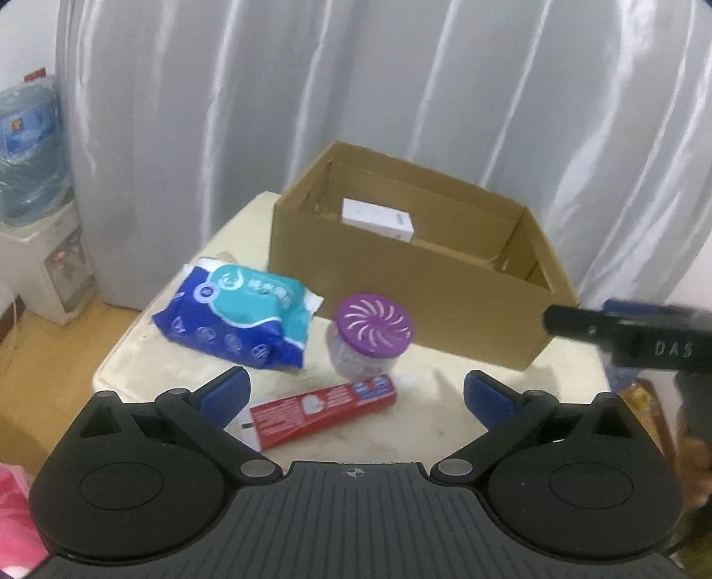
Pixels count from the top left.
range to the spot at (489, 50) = 15.8 inches
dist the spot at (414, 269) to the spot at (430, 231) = 8.9 inches
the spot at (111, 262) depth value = 29.4 inches
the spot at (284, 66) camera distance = 18.0 inches
